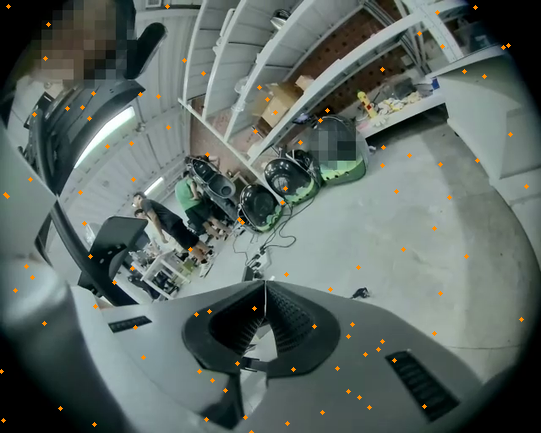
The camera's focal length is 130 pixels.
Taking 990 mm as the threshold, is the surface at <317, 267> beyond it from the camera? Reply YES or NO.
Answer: NO.
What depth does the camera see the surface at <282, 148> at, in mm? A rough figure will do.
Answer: 1005 mm.
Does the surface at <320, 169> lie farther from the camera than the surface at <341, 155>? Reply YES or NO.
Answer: YES.
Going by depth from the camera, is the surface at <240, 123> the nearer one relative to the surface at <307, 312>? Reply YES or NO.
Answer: NO.
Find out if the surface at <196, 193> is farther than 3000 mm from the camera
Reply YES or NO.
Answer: NO.
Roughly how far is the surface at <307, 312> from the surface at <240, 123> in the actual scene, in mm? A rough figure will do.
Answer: 1660 mm.
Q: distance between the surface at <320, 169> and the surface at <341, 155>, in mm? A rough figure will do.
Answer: 180 mm.
